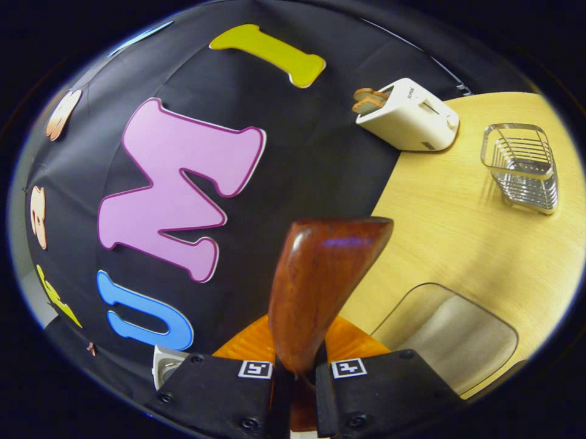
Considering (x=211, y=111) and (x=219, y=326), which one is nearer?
(x=211, y=111)

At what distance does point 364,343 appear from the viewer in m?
0.08

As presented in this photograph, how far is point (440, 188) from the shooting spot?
1.006ft

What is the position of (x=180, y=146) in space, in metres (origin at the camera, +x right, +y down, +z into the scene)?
(-0.204, -0.152, 0.290)

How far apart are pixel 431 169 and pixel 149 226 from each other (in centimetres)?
60.3

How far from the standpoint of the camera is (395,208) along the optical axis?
42.4 centimetres

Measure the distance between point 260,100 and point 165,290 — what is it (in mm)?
507

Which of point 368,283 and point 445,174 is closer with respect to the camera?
point 445,174

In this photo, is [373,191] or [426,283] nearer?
[426,283]

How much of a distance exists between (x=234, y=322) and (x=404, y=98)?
0.70 metres

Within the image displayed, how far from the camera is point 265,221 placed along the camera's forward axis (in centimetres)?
39.5

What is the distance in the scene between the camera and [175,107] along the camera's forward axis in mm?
269

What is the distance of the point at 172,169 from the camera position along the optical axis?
29.6 cm

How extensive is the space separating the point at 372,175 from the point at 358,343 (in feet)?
1.52

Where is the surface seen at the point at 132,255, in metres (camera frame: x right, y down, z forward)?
(-0.345, 0.083, 0.310)

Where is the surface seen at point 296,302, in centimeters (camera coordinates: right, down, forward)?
(0.1, 3.2, 6.1)

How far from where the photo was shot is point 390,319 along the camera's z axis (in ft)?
0.95

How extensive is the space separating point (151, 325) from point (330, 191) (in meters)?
0.62

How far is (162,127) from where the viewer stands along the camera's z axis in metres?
0.27

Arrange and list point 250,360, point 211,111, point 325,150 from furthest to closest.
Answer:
point 325,150 > point 211,111 > point 250,360

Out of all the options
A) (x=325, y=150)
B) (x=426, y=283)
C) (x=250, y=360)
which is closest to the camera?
(x=250, y=360)

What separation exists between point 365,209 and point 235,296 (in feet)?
1.34

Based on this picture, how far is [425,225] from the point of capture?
0.32 m
